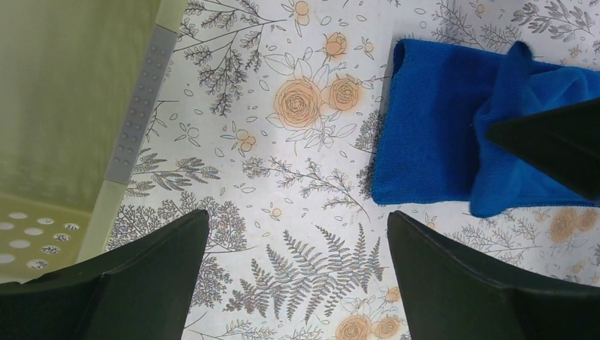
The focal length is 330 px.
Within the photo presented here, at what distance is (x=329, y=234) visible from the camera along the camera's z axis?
299 mm

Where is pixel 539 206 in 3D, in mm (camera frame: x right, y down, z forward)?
(269, 40, 359)

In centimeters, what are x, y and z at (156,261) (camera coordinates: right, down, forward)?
(-4.3, 2.7, 9.7)

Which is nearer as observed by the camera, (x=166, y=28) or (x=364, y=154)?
(x=166, y=28)

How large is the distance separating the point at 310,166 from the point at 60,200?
0.19 meters

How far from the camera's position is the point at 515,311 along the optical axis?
2.34 inches

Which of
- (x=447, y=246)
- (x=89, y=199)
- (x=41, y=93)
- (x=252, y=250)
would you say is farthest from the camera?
(x=252, y=250)

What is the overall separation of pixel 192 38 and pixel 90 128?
0.09 m

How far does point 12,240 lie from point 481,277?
0.23 metres

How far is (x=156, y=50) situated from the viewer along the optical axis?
0.15 m

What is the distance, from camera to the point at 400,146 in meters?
0.29

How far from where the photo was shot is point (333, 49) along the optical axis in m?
0.26

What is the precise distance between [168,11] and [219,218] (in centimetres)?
16.1

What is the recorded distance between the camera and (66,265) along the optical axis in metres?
0.17

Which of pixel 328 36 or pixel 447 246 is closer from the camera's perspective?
pixel 447 246

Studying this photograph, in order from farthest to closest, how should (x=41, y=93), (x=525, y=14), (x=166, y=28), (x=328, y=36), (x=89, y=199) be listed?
(x=525, y=14)
(x=328, y=36)
(x=89, y=199)
(x=41, y=93)
(x=166, y=28)

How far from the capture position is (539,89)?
29.2 cm

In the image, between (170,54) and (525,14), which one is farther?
(525,14)

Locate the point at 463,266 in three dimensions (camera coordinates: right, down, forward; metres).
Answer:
(0.041, 0.025, 0.082)

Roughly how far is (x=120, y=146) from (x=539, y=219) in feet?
1.43

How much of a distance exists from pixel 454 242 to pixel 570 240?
42.3 cm

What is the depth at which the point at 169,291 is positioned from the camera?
4.19 inches

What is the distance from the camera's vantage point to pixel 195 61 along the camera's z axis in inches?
9.26
